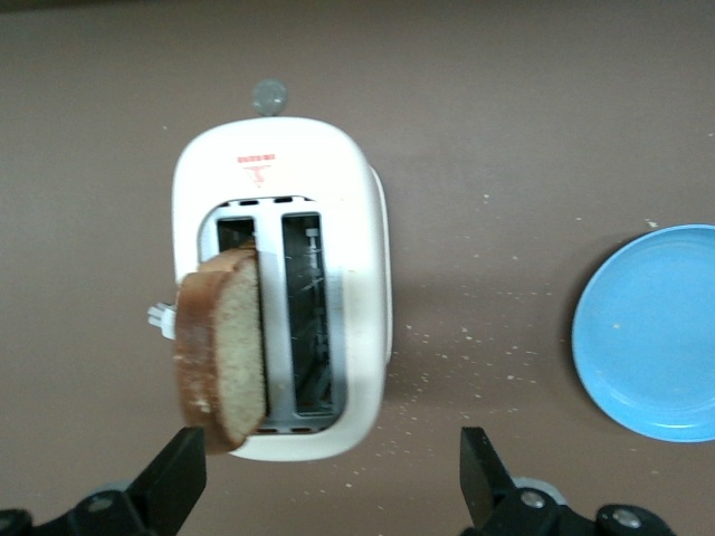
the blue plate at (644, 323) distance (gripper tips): 14.3 inches
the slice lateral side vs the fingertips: left
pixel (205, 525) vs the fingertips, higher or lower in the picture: lower
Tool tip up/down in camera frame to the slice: up
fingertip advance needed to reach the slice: 1.8 inches
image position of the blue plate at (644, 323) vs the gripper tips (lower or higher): higher
